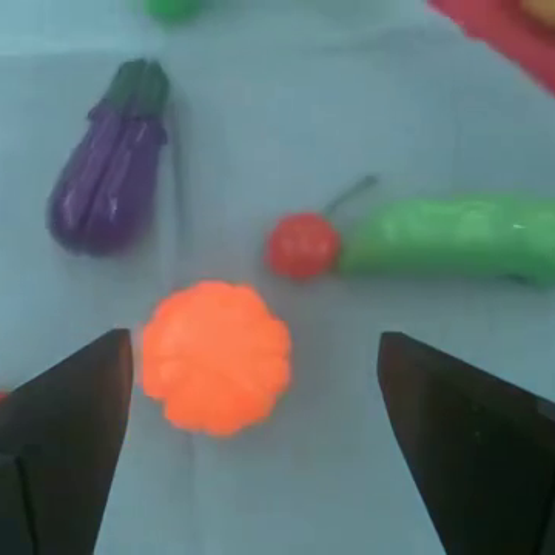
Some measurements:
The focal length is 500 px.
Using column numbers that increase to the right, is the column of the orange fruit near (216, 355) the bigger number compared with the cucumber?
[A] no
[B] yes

A

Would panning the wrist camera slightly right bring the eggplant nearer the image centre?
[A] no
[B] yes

A

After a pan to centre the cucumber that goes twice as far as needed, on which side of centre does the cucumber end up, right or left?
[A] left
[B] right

A

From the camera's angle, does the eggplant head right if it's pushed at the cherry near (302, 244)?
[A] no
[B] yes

B

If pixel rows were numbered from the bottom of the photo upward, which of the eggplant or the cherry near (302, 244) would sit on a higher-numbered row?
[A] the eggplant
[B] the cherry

A

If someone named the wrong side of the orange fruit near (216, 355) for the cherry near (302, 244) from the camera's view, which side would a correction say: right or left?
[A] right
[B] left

A

